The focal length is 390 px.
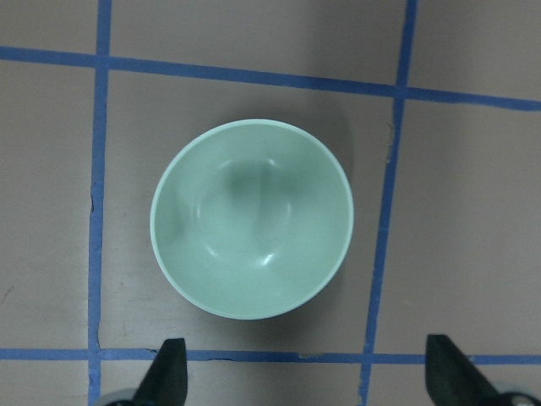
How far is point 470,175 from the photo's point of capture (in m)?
0.349

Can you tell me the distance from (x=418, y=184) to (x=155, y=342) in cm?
26.7

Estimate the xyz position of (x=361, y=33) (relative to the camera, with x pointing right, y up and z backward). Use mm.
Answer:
(73, 140, -321)

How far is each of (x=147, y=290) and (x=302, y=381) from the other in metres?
0.162

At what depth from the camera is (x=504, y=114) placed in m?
0.345

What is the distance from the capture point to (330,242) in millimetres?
291

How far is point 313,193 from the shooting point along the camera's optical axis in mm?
305

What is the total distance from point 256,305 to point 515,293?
0.256 metres

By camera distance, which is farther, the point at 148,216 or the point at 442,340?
the point at 148,216

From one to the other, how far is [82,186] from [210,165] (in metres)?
0.108

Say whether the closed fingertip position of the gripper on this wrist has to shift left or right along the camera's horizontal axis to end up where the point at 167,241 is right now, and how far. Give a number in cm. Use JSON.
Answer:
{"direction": "left", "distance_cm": 8.6}

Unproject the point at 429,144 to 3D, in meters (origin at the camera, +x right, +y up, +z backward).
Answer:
(0.137, 0.053, -0.341)

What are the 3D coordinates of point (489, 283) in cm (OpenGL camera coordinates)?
(20.2, -7.4, -36.5)

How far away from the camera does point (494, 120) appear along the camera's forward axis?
344mm

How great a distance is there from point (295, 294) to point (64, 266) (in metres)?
0.191

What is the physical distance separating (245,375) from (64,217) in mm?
205

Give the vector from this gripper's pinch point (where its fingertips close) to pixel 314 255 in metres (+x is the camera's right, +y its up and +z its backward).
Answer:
(0.019, 0.018, -0.140)

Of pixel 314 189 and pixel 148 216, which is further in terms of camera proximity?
pixel 148 216

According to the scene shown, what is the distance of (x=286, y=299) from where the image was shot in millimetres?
287

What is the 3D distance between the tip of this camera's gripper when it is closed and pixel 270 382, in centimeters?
22.1

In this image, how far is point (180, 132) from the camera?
31.7 centimetres

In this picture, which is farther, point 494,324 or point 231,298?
point 494,324

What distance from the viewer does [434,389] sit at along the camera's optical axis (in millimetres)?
137

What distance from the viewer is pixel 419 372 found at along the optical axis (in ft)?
1.210

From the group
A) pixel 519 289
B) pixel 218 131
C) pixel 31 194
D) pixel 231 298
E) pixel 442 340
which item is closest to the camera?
pixel 442 340

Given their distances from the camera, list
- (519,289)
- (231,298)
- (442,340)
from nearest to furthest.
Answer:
1. (442,340)
2. (231,298)
3. (519,289)

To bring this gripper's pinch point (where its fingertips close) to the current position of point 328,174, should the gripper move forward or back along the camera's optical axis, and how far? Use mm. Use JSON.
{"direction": "forward", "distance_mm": 121}
